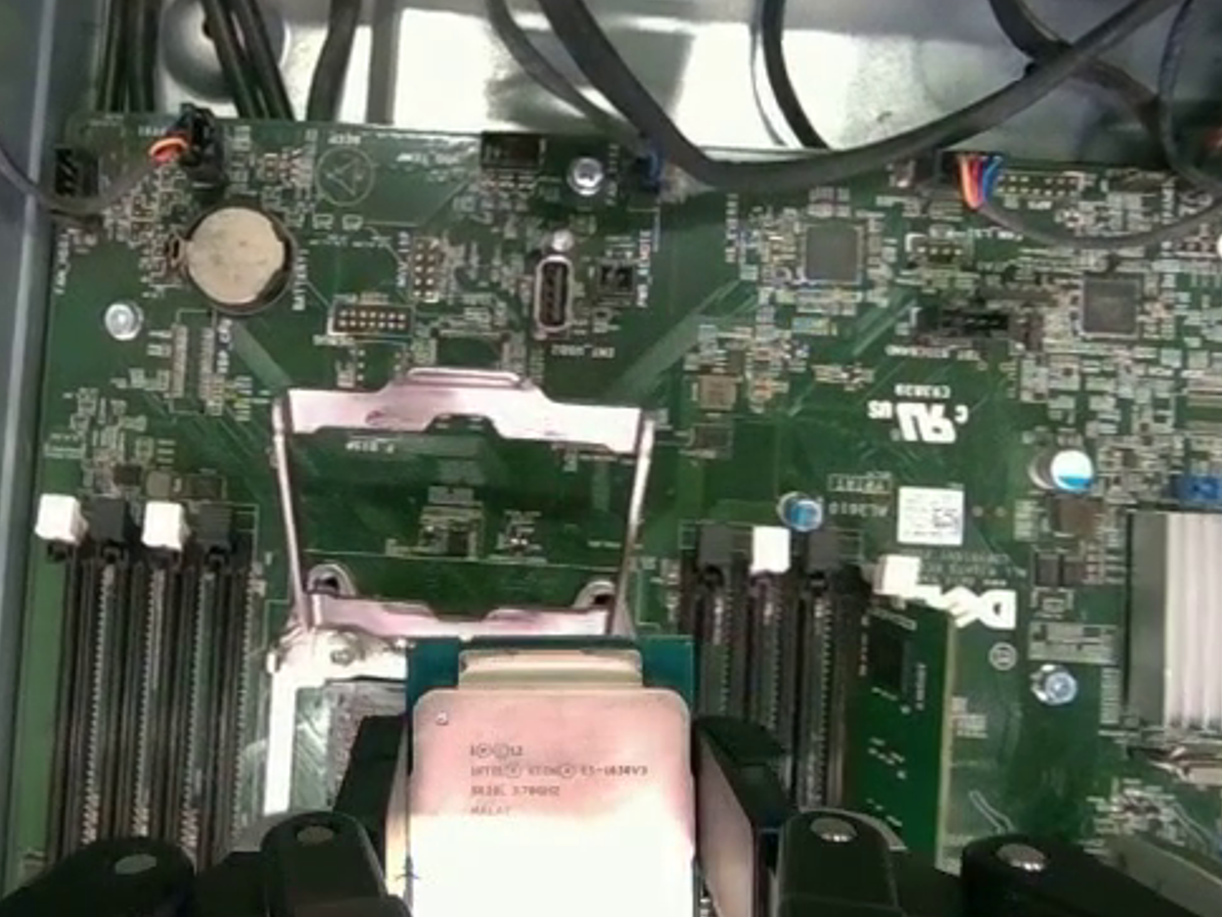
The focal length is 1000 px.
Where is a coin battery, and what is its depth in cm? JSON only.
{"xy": [228, 258], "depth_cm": 20.3}
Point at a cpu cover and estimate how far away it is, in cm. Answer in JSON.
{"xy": [462, 394], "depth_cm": 20.3}
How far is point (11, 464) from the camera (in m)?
0.200
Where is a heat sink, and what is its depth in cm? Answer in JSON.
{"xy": [1218, 618], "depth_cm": 19.1}
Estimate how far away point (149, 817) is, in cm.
20.0
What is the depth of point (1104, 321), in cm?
20.5
